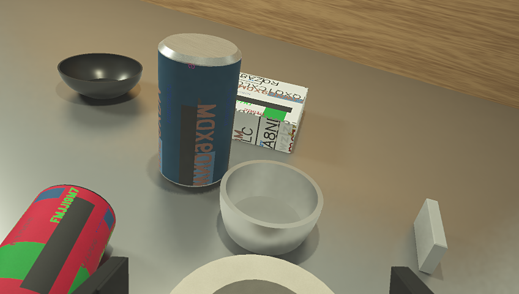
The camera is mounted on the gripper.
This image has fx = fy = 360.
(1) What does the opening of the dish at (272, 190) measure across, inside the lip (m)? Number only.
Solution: 0.073
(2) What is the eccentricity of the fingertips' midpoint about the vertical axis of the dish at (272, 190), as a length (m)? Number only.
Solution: 0.131
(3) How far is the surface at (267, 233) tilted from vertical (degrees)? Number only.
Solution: 4
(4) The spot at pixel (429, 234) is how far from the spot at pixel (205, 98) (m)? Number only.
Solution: 0.204
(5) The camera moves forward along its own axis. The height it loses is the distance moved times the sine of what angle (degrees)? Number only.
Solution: 32
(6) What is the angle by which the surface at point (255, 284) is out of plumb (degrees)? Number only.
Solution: 0
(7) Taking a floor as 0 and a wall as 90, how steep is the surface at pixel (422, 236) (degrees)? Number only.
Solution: 90
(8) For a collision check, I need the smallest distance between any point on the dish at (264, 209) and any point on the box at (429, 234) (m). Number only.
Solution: 0.085
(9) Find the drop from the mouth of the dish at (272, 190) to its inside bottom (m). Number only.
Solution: 0.033
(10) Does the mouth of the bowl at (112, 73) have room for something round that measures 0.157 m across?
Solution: no
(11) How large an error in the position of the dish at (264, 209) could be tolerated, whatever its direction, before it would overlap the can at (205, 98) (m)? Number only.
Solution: 0.020
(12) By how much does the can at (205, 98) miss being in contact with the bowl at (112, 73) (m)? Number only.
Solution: 0.114
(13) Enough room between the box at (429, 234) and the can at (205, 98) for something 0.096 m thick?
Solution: yes
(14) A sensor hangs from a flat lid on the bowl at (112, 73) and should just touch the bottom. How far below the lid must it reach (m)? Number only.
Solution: 0.028
